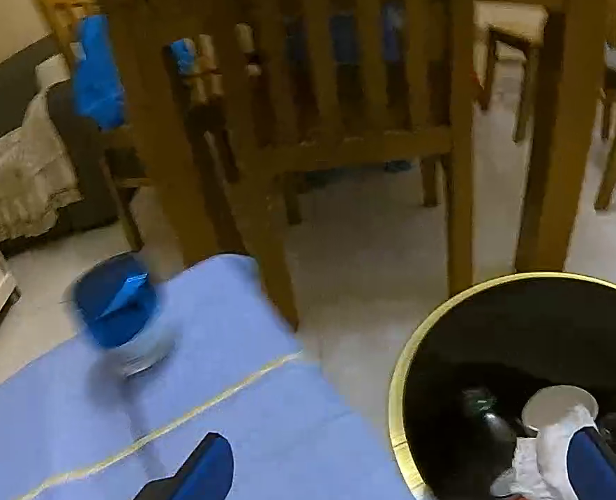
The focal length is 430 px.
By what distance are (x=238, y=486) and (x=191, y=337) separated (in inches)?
4.72

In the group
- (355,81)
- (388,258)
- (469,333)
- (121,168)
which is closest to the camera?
(469,333)

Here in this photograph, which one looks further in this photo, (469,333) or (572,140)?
(572,140)

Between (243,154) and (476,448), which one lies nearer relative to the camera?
(476,448)

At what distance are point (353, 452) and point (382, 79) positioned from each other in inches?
21.40

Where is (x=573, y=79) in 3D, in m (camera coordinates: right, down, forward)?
(0.429, -0.316, 0.592)

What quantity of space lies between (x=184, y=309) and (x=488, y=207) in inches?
42.36

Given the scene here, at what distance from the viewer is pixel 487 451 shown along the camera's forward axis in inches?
12.82

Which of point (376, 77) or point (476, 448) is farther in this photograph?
point (376, 77)

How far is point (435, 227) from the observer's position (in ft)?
3.720

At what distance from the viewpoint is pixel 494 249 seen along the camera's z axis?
1.020 metres

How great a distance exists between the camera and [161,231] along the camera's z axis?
1.389 metres

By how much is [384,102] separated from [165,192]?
1.357 ft

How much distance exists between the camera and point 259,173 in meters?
0.701

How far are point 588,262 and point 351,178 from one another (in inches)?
31.78

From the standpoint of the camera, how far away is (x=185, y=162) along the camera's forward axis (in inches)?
28.68

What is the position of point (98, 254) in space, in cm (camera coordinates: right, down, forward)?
(-74.3, -1.1, 138.2)

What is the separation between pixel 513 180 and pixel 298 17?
1.014m

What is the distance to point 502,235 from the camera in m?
1.059

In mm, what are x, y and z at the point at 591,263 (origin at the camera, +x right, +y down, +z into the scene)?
(703, 14, 907)

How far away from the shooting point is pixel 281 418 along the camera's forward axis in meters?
0.220

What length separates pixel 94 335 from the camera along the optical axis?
24.9 centimetres

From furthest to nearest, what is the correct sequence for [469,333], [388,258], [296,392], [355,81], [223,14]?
[388,258], [355,81], [223,14], [469,333], [296,392]
